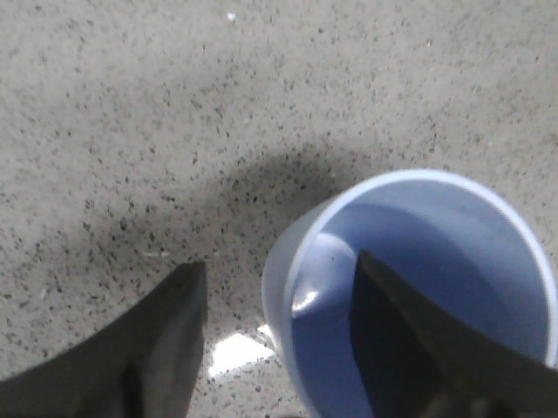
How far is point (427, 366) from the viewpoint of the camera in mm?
77

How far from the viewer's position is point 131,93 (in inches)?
8.23

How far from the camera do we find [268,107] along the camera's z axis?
22.1 cm

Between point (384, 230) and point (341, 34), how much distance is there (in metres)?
0.12

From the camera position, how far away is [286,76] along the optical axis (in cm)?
22.6

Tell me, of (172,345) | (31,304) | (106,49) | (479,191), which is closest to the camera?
(172,345)

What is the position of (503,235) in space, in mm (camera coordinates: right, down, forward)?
(66, 13, 126)

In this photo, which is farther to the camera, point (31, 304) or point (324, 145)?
point (324, 145)

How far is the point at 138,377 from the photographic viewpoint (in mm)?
73

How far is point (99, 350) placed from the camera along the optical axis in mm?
74

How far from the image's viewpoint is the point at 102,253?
0.20 m

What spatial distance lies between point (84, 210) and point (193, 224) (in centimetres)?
4.9

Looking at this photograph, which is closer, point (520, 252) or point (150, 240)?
point (520, 252)

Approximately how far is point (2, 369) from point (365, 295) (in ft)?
0.54

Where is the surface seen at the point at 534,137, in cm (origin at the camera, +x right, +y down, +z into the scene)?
(14.6, -3.0, 24.7)

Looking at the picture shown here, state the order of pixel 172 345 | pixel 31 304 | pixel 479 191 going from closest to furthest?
pixel 172 345, pixel 479 191, pixel 31 304

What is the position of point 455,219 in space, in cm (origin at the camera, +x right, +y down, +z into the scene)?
(5.7, 1.0, 13.9)

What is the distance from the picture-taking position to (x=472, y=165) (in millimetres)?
237

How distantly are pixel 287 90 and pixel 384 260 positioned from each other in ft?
0.33

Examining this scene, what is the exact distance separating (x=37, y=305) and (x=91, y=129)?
0.08 m

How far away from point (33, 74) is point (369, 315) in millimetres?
188

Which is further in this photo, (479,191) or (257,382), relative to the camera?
(257,382)

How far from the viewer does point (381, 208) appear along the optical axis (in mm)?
169
